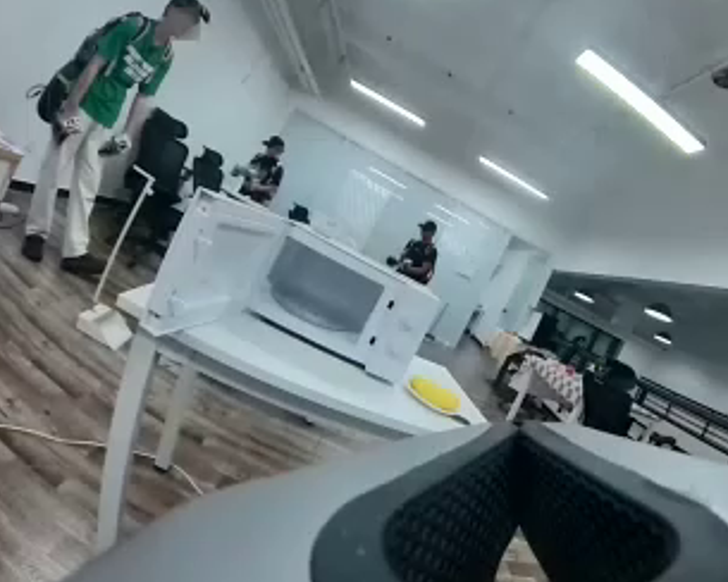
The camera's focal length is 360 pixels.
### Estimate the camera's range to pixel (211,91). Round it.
426 centimetres.

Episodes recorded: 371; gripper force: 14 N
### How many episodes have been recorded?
371 episodes have been recorded.

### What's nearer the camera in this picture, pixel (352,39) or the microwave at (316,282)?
The microwave at (316,282).

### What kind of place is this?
An office-like room

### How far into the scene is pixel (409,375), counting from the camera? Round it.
116 centimetres.

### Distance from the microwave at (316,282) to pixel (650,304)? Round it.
605 centimetres.

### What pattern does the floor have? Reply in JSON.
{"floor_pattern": "wood grain planks"}

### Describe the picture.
A tilted view of a bright indoor room shows an open white microwave on a white table, with a person in a green shirt at the left and others further back.

